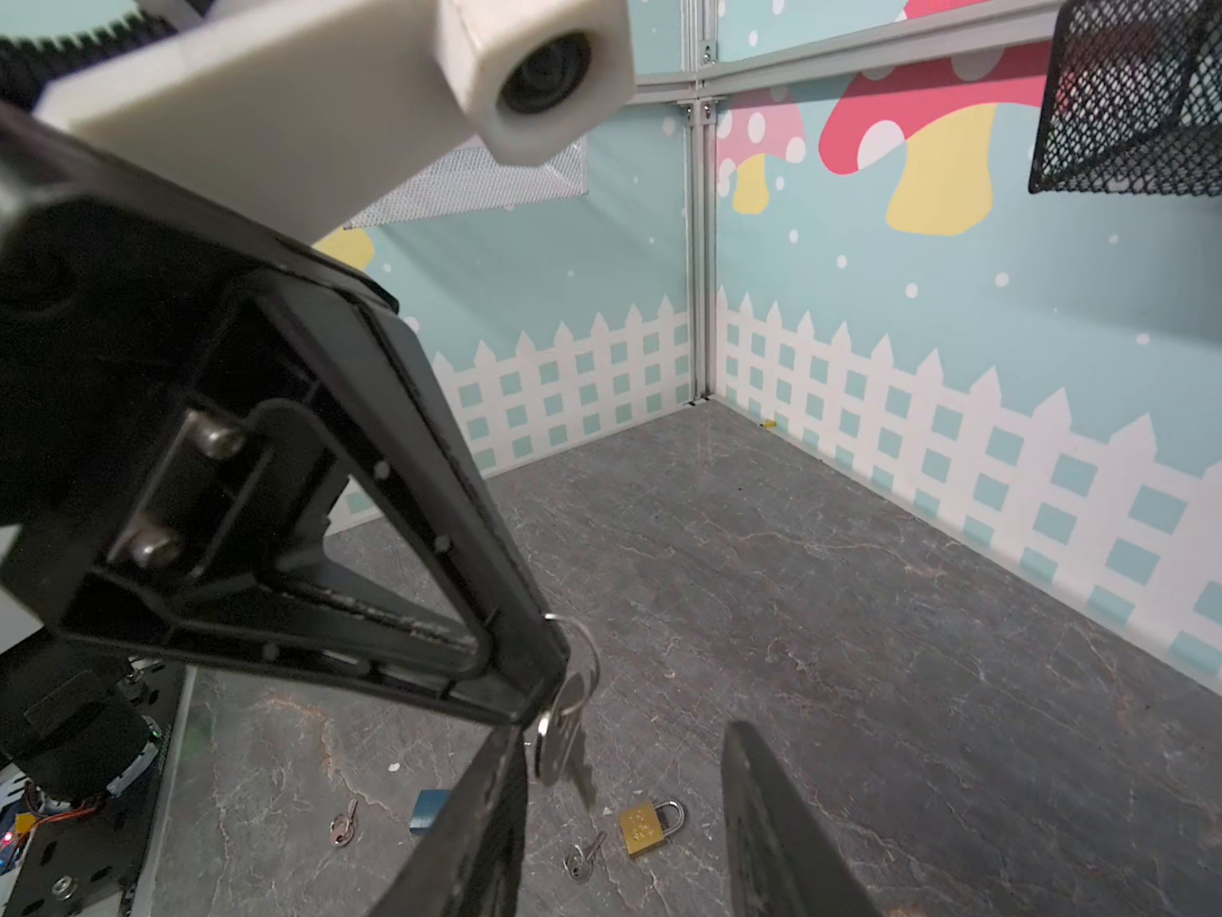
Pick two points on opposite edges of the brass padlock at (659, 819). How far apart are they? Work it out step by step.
Actual size ≈ 4.5 cm
Opposite edges: (623, 836), (684, 808)
Size in pixels = √((684 - 623)² + (836 - 808)²) = 67 px
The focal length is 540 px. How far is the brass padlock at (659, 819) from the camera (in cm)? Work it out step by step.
Distance from the camera = focal length · actual size / size in pixels = 540 · 4.5 / 67 = 36.3 cm
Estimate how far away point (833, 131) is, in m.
0.60
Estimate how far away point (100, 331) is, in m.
0.07
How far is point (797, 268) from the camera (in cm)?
70.5
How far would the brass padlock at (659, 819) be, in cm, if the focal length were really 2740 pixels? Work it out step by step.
Distance from the camera = focal length · actual size / size in pixels = 2740 · 4.5 / 67 = 184.0 cm
